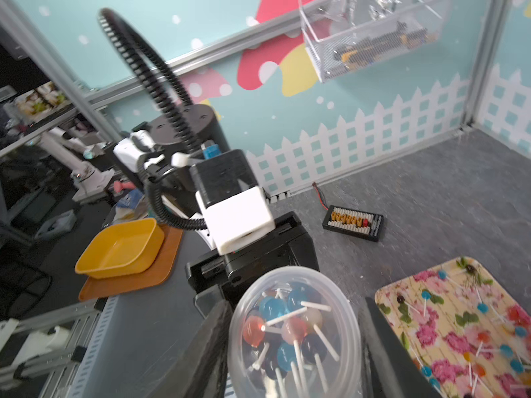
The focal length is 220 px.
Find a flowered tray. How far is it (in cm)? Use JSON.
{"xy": [463, 324], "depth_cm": 34.5}
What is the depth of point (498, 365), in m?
0.30
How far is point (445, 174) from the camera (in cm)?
53.2
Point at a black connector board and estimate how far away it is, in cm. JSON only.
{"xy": [361, 224], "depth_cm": 51.8}
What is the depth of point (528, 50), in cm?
52.5
